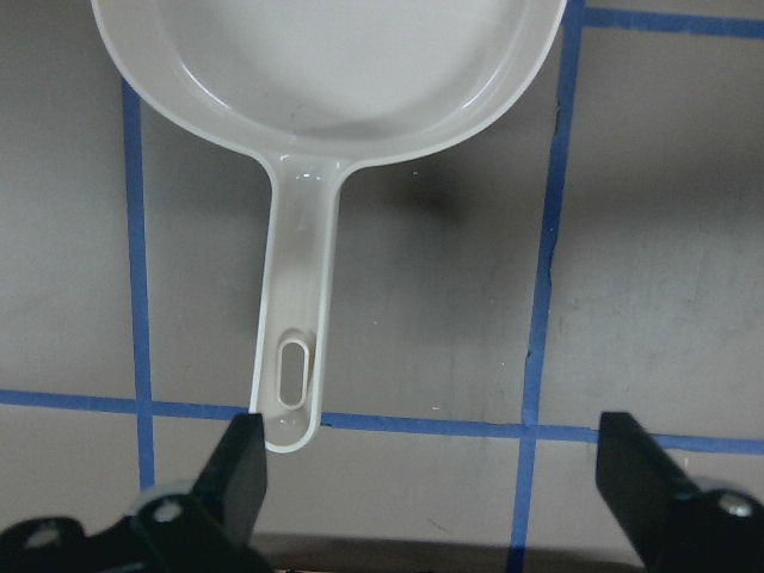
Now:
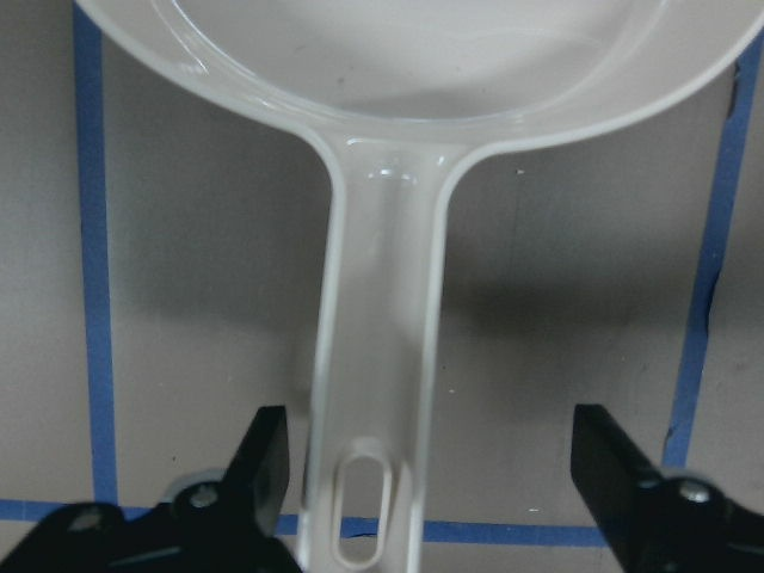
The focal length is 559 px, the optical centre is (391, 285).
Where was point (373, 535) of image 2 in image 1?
[324, 424]
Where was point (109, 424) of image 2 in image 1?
[146, 344]
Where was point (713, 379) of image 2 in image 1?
[556, 315]
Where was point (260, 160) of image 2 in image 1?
[244, 166]
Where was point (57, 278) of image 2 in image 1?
[113, 245]
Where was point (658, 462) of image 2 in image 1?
[521, 375]
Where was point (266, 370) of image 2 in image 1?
[250, 307]
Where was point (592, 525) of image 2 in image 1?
[477, 420]
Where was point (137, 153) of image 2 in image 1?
[165, 162]
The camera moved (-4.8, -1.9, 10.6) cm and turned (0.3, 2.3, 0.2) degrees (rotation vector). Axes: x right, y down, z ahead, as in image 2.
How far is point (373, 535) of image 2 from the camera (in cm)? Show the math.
Match in image 1: (324, 424)
Lens distortion: small
With the camera's turn undone = (324, 424) rotated by (-0.3, -2.3, -0.2) degrees = (302, 428)
Shift in y = 428 − 535 = -107 px
Pixels from centre = 428 − 285 = 143 px
Depth = (focal length × move down − pixels from centre × move ahead) / shift = (559 × (-1.9) − 143 × 10.6) / (-107) = (-1062.1 − 1515.8) / (-107) = -2577.9 / (-107) = 24.1 cm
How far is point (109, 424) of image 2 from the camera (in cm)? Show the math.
Match in image 1: (146, 344)
Lens distortion: small
With the camera's turn undone = (146, 344) rotated by (-0.3, -2.3, -0.2) degrees = (119, 349)
Shift in y = 349 − 424 = -75 px
Pixels from centre = 349 − 285 = 64 px
Depth = (focal length × move down − pixels from centre × move ahead) / shift = (559 × (-1.9) − 64 × 10.6) / (-75) = (-1062.1 − 678.4) / (-75) = -1740.5 / (-75) = 23.2 cm
